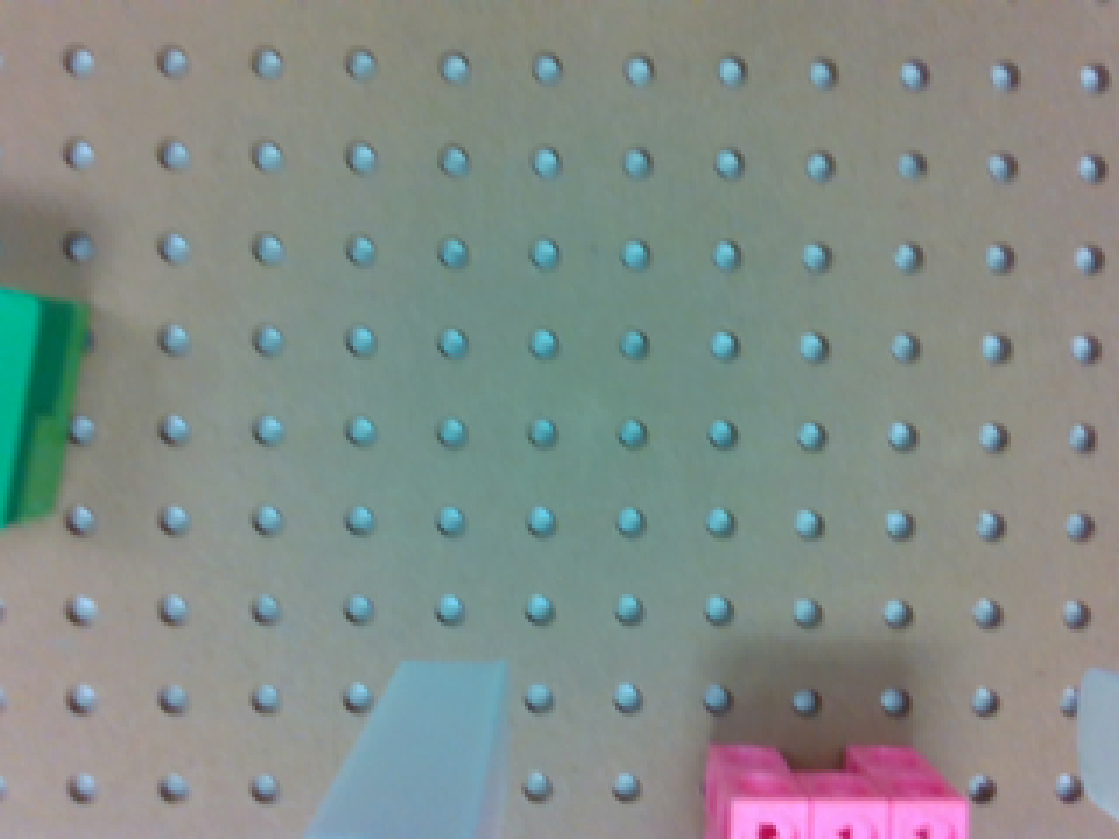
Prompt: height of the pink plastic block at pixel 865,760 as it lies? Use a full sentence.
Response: The pink plastic block at pixel 865,760 rises 21 mm from the table.

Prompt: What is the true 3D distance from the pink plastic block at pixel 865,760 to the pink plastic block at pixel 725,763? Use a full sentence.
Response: The distance separating the pink plastic block at pixel 865,760 and the pink plastic block at pixel 725,763 is roughly 39 mm.

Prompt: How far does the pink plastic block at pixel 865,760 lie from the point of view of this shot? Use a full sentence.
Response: The pink plastic block at pixel 865,760 has a depth from the camera of 294 mm.

